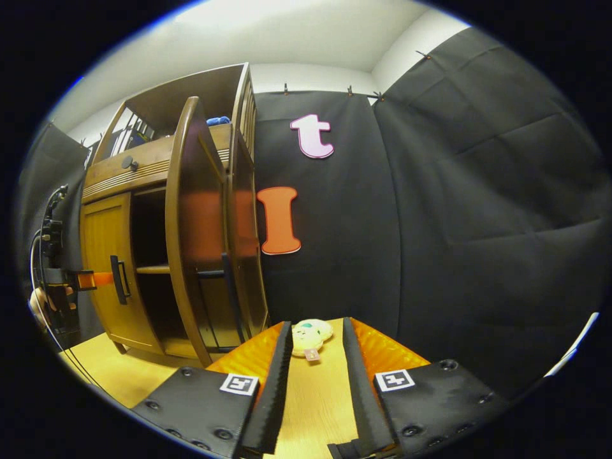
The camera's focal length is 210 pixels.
What depth would a depth sensor at the camera report for the surface at (454, 312)?
A: 11 inches
B: 22 inches

B

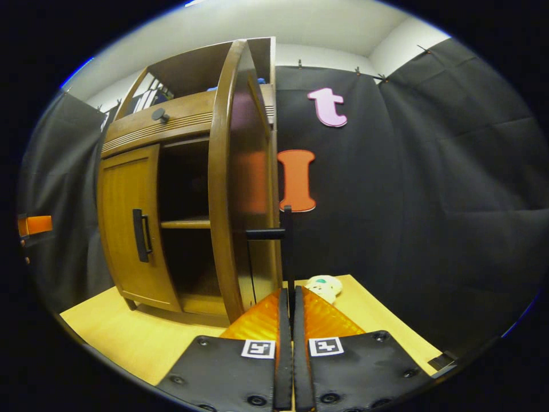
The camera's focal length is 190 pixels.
What depth would a depth sensor at the camera report for the surface at (339, 76)?
A: 30 inches
B: 43 inches

A

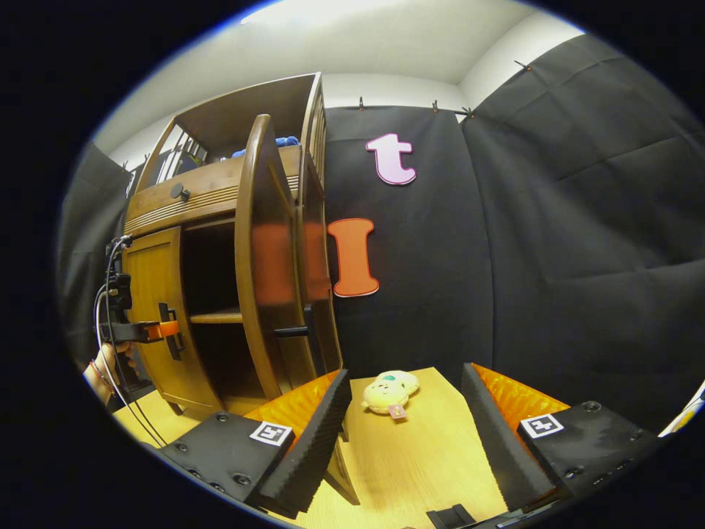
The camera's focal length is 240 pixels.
What depth would a depth sensor at the camera report for the surface at (409, 123)?
A: 18 inches
B: 34 inches

B

